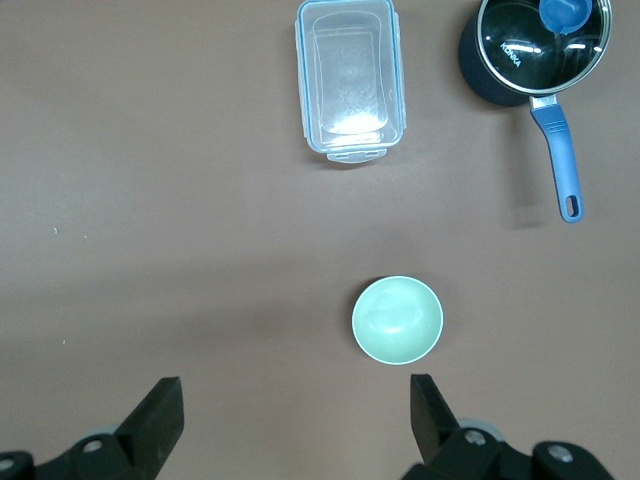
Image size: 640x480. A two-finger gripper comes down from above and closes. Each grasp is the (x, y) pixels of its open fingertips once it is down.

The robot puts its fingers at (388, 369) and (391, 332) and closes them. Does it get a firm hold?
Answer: Yes

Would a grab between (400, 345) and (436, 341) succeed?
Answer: No

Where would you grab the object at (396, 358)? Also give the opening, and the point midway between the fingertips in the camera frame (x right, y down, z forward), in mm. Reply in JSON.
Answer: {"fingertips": [[395, 332], [396, 370]], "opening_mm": 62, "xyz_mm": [115, 172, 604]}

